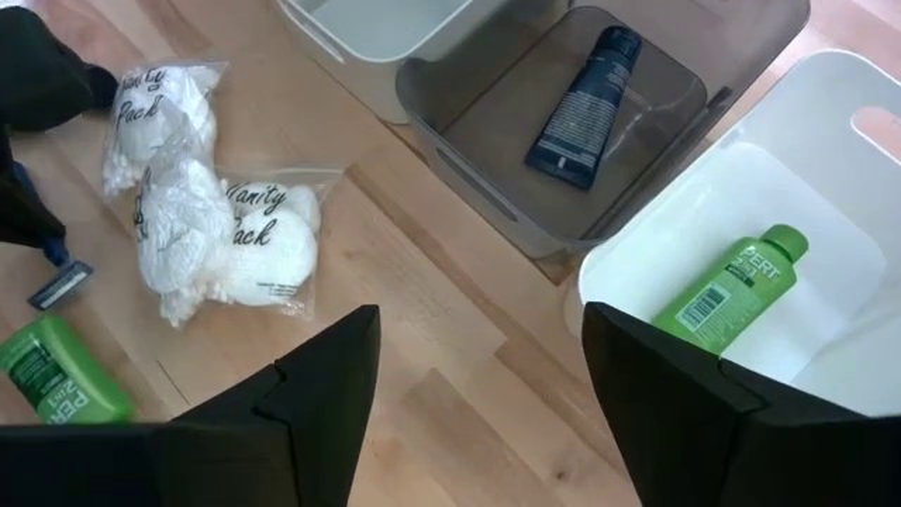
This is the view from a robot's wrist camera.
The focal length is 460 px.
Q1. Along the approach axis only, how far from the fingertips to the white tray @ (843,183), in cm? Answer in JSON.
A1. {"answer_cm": 17.5}

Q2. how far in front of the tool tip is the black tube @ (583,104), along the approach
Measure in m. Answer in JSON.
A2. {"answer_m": 0.212}

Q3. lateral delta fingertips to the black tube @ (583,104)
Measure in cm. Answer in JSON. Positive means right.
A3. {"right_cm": 7.6}

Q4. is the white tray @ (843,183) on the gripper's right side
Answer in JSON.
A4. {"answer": true}

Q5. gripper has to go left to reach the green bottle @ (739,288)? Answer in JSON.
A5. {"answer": false}

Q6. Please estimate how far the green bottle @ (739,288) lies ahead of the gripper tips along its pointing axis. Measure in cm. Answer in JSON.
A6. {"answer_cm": 13.1}

